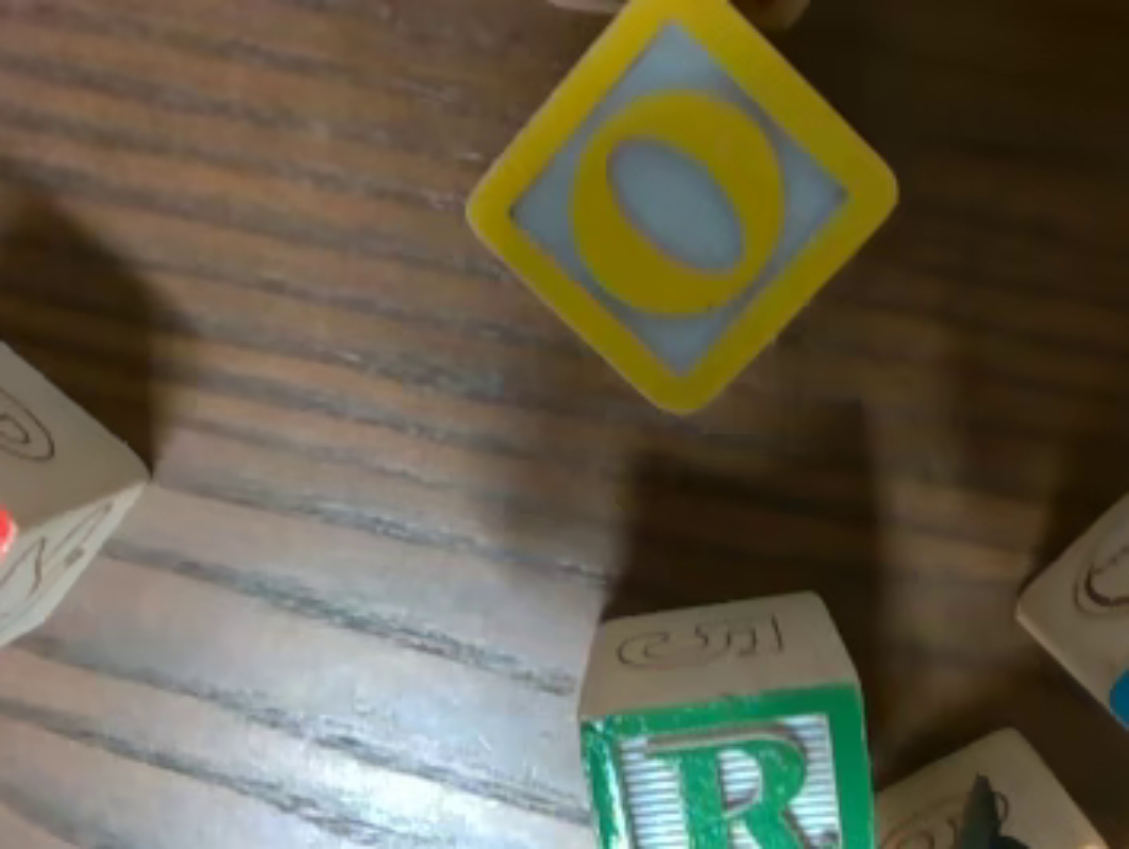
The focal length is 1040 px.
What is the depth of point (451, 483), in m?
0.134
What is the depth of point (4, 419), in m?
0.119
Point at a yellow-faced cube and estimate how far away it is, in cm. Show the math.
Pixel: (687, 193)
Edge pixels: (562, 317), (795, 72)
Apparent span = sqrt((795 - 562)^2 + (317 - 72)^2) = 338 px
Real span: about 3.0 cm
Distance from the camera = focal length * real span / apparent span = 1040 * 3.0 / 338 = 9.2 cm
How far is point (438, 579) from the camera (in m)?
0.137
